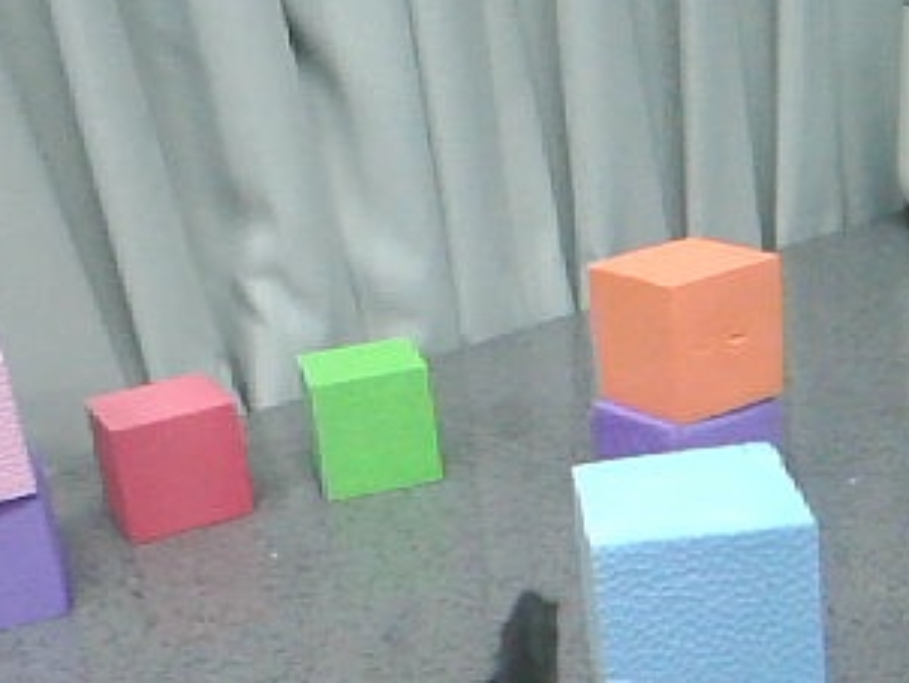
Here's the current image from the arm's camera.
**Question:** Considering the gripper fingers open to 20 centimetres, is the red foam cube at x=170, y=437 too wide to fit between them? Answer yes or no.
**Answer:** no

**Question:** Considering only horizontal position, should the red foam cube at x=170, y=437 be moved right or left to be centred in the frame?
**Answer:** right

